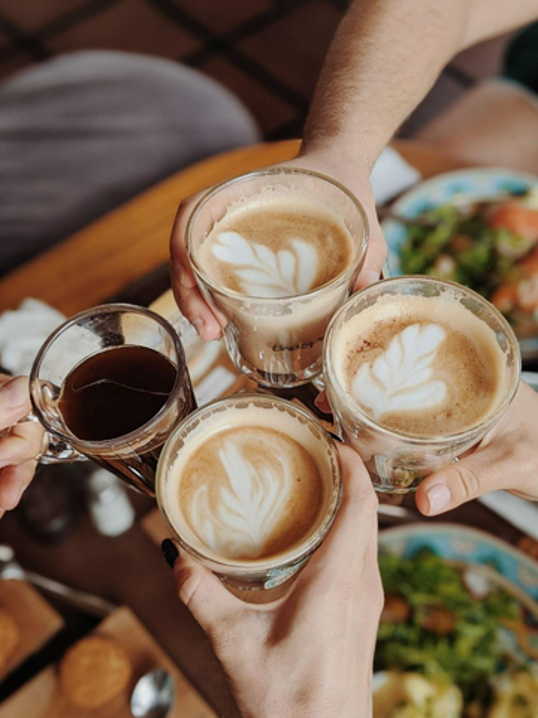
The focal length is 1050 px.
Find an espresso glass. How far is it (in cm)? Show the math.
Position in the image: (278, 319)
Edges: (274, 386), (283, 168)
Span in the image = sqrt((283 - 274)^2 + (386 - 168)^2) = 218 px
Actual span: about 10.5 cm
Depth = focal length * actual span / span in the image = 1050 * 10.5 / 218 = 50.6 cm
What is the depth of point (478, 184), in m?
0.733
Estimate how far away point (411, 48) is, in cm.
63.0
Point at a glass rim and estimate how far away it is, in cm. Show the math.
Position in the image: (402, 434)
Edges: (323, 346), (519, 379)
Span in the image = sqrt((519 - 323)^2 + (379 - 346)^2) = 199 px
Actual span: about 8.8 cm
Depth = focal length * actual span / span in the image = 1050 * 8.8 / 199 = 46.4 cm
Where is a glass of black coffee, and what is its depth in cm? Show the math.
Position in the image: (112, 391)
Edges: (111, 470), (112, 304)
Span in the image = sqrt((112 - 111)^2 + (470 - 304)^2) = 166 px
Actual span: about 7.8 cm
Depth = focal length * actual span / span in the image = 1050 * 7.8 / 166 = 49.3 cm
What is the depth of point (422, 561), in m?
0.633
